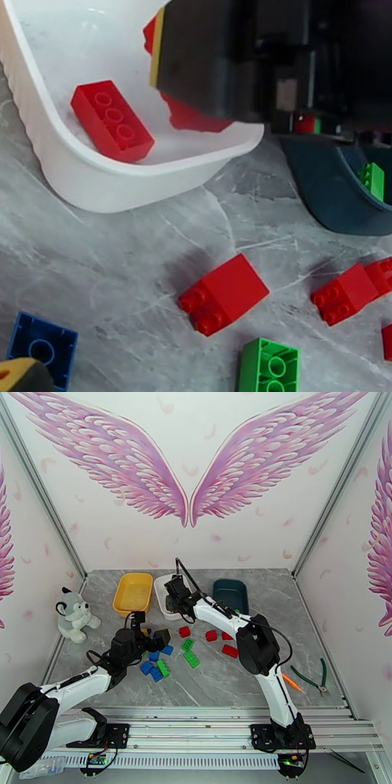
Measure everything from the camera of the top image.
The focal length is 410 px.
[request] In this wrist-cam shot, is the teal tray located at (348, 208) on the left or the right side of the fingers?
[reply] Right
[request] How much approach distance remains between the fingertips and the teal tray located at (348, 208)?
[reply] 23.0 cm
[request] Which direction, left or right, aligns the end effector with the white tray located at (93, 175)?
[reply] Left
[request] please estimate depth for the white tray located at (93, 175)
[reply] 20.5 cm
